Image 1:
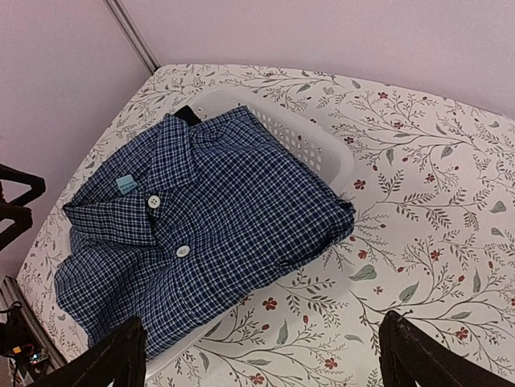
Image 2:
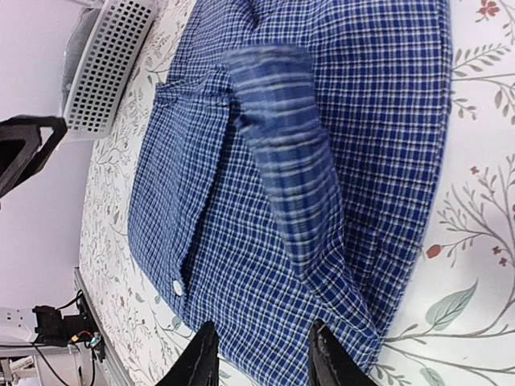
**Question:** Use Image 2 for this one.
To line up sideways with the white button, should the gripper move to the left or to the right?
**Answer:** left

